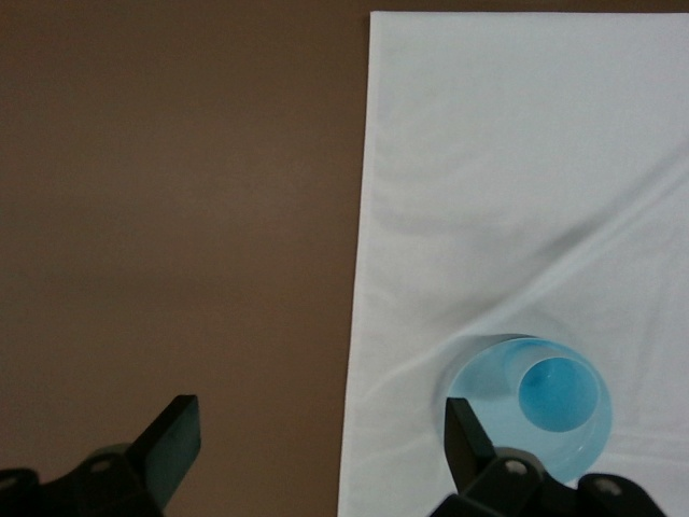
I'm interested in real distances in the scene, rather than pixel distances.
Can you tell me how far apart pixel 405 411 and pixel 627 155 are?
0.38 metres

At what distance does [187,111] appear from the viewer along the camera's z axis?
1.570 ft

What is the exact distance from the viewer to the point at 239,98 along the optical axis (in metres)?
0.47

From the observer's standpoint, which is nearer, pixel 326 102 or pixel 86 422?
pixel 326 102

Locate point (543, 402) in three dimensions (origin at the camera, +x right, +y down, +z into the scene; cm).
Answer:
(20.9, 14.9, 44.4)

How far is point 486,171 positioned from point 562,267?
13.7cm

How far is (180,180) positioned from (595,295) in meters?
0.49

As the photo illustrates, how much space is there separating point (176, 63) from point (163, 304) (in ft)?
0.93

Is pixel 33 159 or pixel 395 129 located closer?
pixel 395 129

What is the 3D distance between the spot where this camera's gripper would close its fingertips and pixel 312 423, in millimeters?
375

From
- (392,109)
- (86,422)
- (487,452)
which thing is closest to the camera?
(487,452)

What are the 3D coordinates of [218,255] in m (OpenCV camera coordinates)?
(-0.155, -0.009, 0.497)

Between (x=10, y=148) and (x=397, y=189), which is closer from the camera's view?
(x=397, y=189)

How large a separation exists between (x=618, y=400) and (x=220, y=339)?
0.47 m

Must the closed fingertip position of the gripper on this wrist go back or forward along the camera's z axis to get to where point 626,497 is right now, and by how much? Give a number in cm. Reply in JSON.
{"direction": "back", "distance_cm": 7.3}

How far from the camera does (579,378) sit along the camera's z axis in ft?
1.39

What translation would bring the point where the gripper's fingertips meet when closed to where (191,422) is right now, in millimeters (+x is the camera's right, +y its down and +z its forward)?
(-44, -7, -21)

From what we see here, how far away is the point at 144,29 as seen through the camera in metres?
0.47

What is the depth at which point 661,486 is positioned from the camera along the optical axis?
0.48 metres

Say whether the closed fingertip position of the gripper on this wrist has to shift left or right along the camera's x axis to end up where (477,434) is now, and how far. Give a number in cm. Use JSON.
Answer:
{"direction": "right", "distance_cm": 4.9}

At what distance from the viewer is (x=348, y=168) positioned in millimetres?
470

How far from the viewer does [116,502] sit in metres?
0.09

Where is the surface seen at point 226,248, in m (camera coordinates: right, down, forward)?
(-0.144, -0.018, 0.495)

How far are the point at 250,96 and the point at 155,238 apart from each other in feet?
0.67

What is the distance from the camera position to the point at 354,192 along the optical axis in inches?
18.61

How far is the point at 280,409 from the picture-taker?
1.686 ft

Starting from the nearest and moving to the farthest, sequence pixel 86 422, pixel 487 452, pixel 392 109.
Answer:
1. pixel 487 452
2. pixel 392 109
3. pixel 86 422
